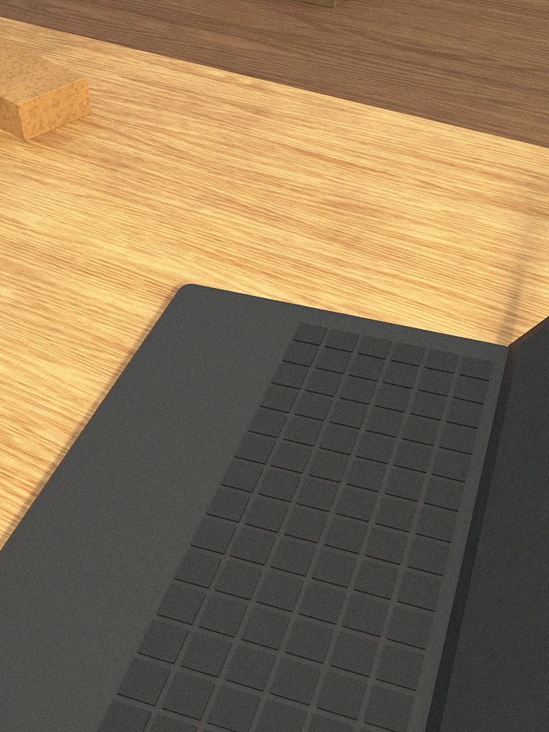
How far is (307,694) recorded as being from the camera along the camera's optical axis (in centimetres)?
36.0

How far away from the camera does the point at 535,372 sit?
46.8 cm

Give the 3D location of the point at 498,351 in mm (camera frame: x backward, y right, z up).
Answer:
(-516, 125, 8)

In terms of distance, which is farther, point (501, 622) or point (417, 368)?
point (417, 368)

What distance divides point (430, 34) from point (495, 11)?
0.259 m

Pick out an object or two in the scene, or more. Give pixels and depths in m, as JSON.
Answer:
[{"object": "laptop", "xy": [291, 535], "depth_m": 0.419}]

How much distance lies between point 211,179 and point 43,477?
300 mm

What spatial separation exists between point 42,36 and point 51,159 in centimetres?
24.6

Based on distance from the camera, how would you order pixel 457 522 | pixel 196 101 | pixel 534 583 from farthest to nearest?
pixel 196 101 > pixel 457 522 > pixel 534 583

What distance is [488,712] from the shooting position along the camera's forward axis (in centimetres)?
32.4

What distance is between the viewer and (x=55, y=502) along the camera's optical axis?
435 millimetres

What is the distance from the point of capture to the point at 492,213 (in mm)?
645

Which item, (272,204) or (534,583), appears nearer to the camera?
(534,583)

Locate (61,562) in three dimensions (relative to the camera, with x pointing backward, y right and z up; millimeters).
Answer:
(-409, -94, -87)

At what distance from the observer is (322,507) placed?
0.431 m

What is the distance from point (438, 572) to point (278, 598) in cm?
7.1

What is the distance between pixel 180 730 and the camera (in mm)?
350

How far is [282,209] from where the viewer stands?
2.133ft
